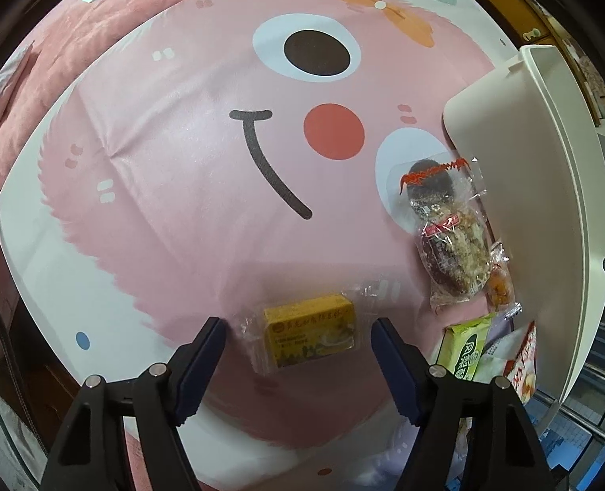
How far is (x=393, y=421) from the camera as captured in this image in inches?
5.30

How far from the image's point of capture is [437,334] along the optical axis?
0.441 ft

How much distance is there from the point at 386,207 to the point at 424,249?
0.031m

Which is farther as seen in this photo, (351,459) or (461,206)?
(351,459)

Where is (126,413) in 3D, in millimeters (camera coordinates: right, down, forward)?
(-60, 57, 52)

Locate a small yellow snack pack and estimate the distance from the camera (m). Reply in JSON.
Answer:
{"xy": [310, 335], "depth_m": 0.101}

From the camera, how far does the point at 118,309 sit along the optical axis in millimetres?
98

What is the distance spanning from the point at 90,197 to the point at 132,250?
0.138ft

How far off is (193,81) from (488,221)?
0.208m

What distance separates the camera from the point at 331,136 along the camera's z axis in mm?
114

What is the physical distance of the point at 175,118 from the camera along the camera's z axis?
0.326 feet

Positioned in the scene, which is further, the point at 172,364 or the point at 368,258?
the point at 368,258

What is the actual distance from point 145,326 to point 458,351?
0.187 meters

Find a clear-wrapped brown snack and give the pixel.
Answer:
(453, 244)

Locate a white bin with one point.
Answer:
(536, 188)

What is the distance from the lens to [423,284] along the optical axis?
0.424 ft

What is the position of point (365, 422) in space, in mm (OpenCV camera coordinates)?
(44, 119, 130)

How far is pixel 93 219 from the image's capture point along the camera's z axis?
0.093m

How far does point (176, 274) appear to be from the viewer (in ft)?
0.342

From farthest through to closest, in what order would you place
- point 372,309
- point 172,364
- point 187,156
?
point 372,309
point 187,156
point 172,364
